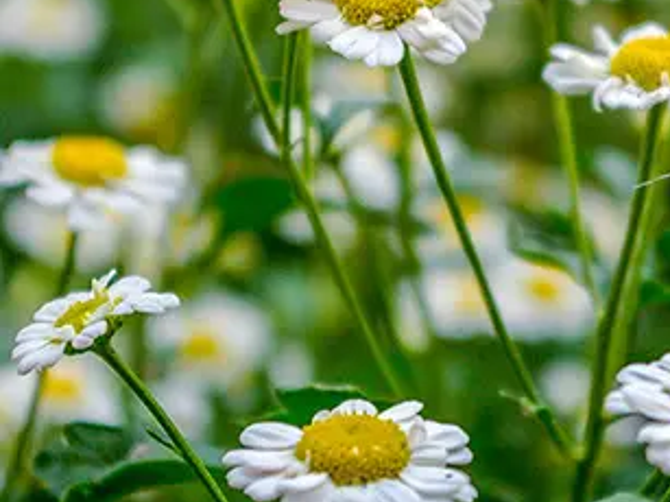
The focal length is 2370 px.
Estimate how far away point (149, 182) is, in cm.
27.2
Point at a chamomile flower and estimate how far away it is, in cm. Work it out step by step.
Position in the image: (356, 465)
Opposite edges: (223, 461), (470, 461)
Span in the image = 470 - 223 = 247 px
Physical span ~ 2.0 cm
Depth = focal length * physical span / span in the image = 2370 * 2.0 / 247 = 19.2 cm
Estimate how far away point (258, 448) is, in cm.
19.3
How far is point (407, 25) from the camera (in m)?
0.21
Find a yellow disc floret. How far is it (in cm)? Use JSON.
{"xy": [354, 448], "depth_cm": 19.1}
